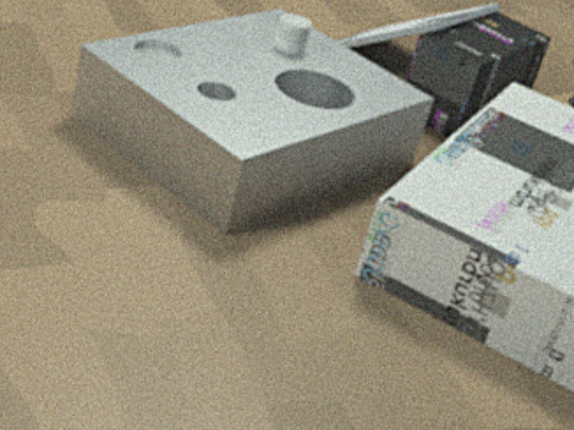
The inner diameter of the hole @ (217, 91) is 24 millimeters.
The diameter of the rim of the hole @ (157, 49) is 30 millimeters.
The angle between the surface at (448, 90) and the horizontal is 90°.
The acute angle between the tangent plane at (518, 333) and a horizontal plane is 90°.
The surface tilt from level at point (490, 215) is 0°.
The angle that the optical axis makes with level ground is 32°.
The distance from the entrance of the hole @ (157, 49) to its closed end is 5 millimeters.
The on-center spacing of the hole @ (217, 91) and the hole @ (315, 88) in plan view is 69 millimeters.
